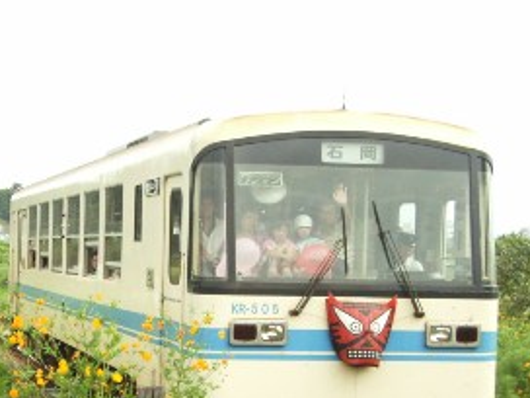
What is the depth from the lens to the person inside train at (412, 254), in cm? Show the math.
Edge pixels: (405, 231), (415, 273)
True size parallel to the image plane ~ 32.5 cm
Apparent size = sqrt((415 - 405)**2 + (273 - 231)**2) = 43 px
Focal length ~ 1270 px
Depth = focal length * true size / apparent size = 1270 * 32.5 / 43 = 959.9 cm
